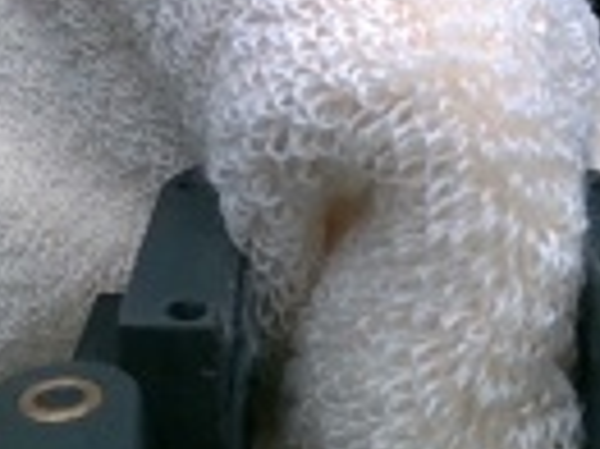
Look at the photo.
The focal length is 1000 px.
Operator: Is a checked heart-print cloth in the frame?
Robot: No
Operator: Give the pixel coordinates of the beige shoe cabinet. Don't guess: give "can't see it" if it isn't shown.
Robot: can't see it
